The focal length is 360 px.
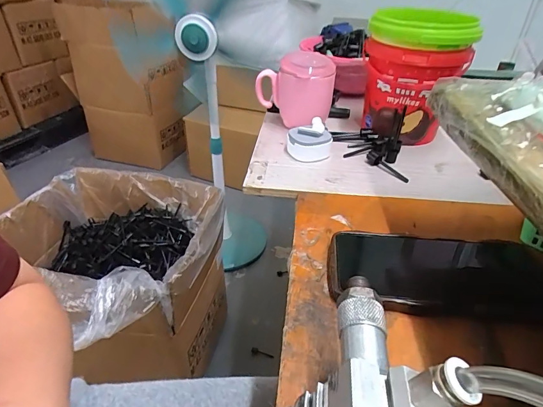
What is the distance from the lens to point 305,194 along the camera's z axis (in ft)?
1.322

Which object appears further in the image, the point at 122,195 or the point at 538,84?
the point at 122,195

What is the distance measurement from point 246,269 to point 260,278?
6.2 cm

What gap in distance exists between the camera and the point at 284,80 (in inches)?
20.03

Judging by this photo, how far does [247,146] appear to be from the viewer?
155.9cm

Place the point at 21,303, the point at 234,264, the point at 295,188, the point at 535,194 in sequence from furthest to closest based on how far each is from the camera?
the point at 234,264 → the point at 295,188 → the point at 21,303 → the point at 535,194

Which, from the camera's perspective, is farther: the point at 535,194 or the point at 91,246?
the point at 91,246

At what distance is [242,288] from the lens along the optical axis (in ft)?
4.059

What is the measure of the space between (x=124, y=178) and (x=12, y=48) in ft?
4.929

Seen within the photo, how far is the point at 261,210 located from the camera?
1577 mm

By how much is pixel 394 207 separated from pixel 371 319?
227mm

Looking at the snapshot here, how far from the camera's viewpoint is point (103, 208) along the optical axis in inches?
40.32

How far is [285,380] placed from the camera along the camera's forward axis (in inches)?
8.99

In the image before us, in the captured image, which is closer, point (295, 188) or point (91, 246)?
point (295, 188)

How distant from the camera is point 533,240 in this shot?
32.8cm

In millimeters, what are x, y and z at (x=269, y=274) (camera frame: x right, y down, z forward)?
(-6, 252, 1279)

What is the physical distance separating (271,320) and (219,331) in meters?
0.155

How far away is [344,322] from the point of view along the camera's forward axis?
0.182 metres

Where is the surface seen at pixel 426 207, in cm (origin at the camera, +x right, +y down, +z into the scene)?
(16.2, 0.4, 38.1)

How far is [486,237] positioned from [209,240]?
53.2 cm

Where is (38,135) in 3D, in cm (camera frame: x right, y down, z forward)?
(-133.2, -39.0, 206.7)

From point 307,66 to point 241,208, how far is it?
1.183m

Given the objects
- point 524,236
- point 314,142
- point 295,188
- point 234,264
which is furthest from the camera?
point 234,264
